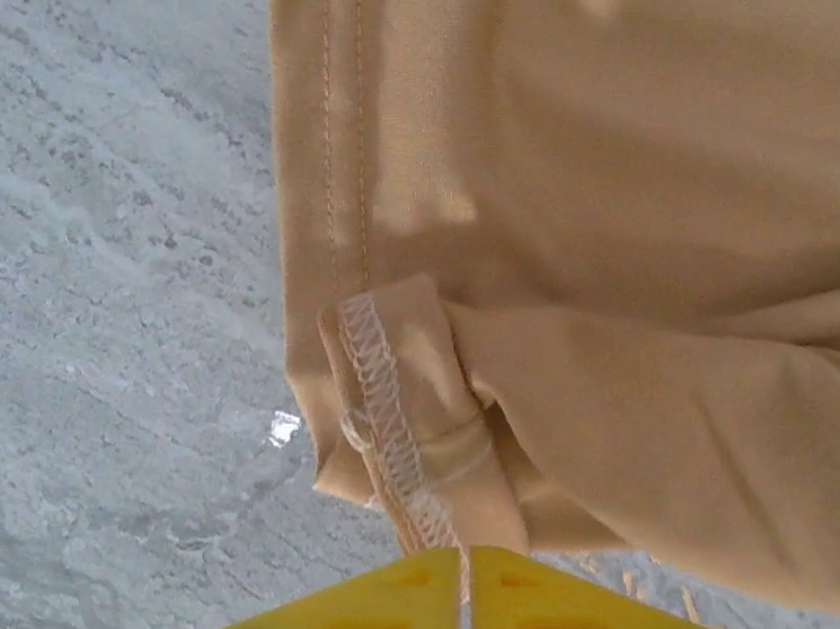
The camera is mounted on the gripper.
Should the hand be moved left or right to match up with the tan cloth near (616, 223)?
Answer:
right
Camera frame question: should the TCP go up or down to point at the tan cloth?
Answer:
up
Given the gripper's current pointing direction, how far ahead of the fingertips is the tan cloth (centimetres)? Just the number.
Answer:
4.9
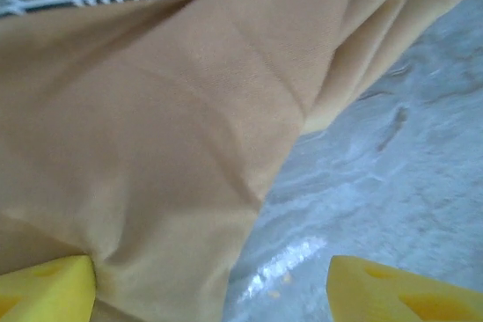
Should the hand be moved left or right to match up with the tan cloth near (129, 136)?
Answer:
left
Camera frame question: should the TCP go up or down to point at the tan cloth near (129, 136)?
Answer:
up
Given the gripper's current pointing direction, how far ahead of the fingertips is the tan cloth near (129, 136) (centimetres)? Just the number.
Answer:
1.7
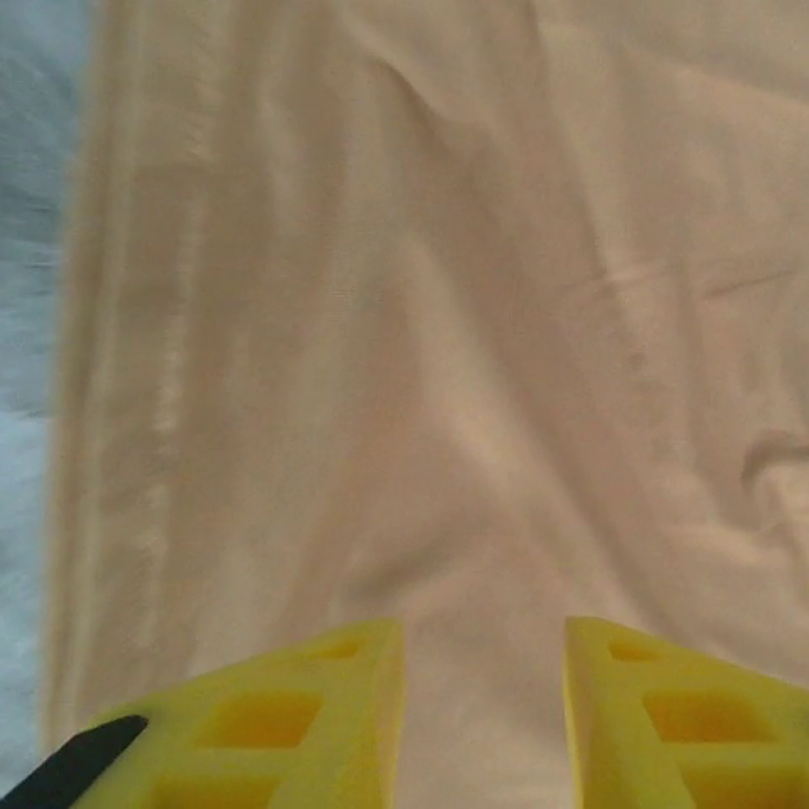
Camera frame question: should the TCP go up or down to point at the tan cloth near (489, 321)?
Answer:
up
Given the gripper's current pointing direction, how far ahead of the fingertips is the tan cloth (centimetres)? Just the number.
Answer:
8.0
